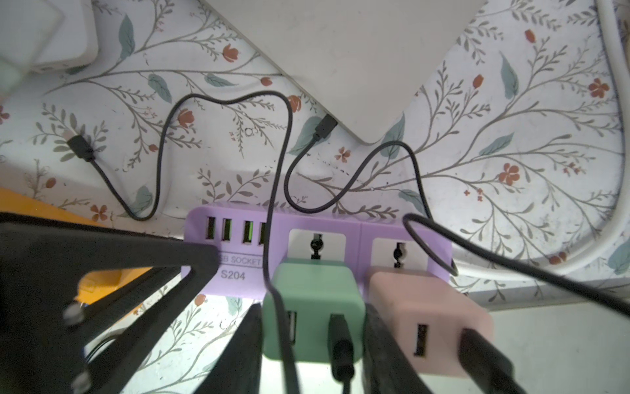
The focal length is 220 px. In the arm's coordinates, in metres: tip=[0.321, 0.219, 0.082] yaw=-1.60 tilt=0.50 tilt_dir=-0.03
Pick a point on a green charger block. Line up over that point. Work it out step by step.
Green charger block: pixel (318, 289)
Spot straight below the gripper: (313, 318)
Gap right in the image ≈ 0.002 m
Gap up in the image ≈ 0.015 m
Image right, in the arm's axes = (cos(yaw), sin(yaw)) = (cos(-1.60), sin(-1.60)) = (-0.029, -1.000)
Image up, in the arm's axes = (-sin(yaw), cos(yaw)) = (1.000, -0.029)
Move = gap right · image right + gap up · image up = 0.002 · (-0.029, -1.000) + 0.015 · (1.000, -0.029) = (0.015, -0.002) m
Goal = tip + move = (0.321, 0.219) + (0.015, -0.002) = (0.336, 0.217) m
Distance to move = √(0.015² + (-0.002)²) = 0.015 m
Lined up before moving (within 0.02 m)? 0.015 < 0.02, so yes
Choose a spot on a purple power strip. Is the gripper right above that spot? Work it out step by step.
Purple power strip: pixel (237, 281)
Spot straight below the gripper: (313, 318)
Gap right in the image ≈ -0.045 m
Gap up in the image ≈ 0.004 m
Image right, in the arm's axes = (cos(yaw), sin(yaw)) = (cos(-1.60), sin(-1.60)) = (-0.029, -1.000)
Image up, in the arm's axes = (-sin(yaw), cos(yaw)) = (1.000, -0.029)
Move = gap right · image right + gap up · image up = -0.045 · (-0.029, -1.000) + 0.004 · (1.000, -0.029) = (0.005, 0.045) m
Goal = tip + move = (0.321, 0.219) + (0.005, 0.045) = (0.326, 0.264) m
Distance to move = √(0.005² + 0.045²) = 0.045 m
Lined up (within 0.02 m)? 0.045 ≥ 0.02, so no
